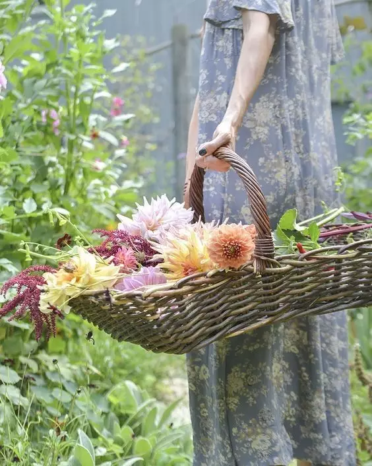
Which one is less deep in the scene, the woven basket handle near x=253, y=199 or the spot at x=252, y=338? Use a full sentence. Comparing the woven basket handle near x=253, y=199 and the spot at x=252, y=338, the smaller distance from the camera belongs to the woven basket handle near x=253, y=199.
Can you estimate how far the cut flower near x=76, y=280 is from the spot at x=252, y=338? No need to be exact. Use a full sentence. The direct distance between the spot at x=252, y=338 and the cut flower near x=76, y=280 works out to 0.6 m.
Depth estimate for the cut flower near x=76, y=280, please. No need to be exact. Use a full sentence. The distance from the camera to the cut flower near x=76, y=280 is 1.8 m.
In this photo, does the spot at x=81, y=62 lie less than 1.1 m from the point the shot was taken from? no
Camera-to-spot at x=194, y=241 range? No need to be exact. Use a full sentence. The spot at x=194, y=241 is at a depth of 1.8 m.
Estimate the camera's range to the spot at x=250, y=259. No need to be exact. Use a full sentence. The distance from the camera to the spot at x=250, y=259 comes out to 1.8 m.
